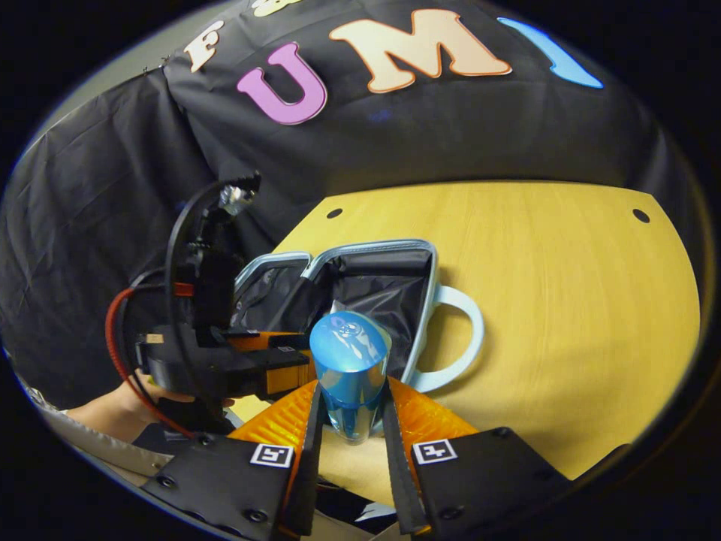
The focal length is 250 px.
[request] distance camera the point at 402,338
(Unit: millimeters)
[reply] 340 millimeters
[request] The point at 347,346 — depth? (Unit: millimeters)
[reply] 88 millimeters
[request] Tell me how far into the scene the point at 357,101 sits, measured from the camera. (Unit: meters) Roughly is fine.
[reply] 0.50 meters
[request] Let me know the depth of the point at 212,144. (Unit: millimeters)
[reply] 759 millimeters
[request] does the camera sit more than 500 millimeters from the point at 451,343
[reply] no
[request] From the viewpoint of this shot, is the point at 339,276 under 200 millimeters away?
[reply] no
